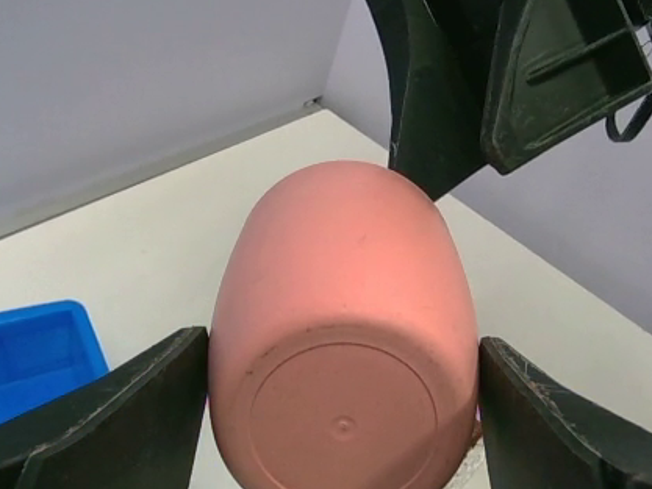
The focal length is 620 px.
From this vantage point, how far off is the spot at pixel (372, 239), in inches? Round it. Digits only.
5

How far from the camera would you say the spot at pixel (69, 311) is, in inches? Round it. Digits only.
20

Can you tell how far the spot at pixel (249, 119) is from the camera, in inches? Round it. Digits only.
37

Compute the depth of the spot at pixel (161, 3) in camera coordinates. (in inches) Round it. Digits only.
27

Depth estimate for the spot at pixel (573, 36), please. (in inches) Round it. Digits only.
9

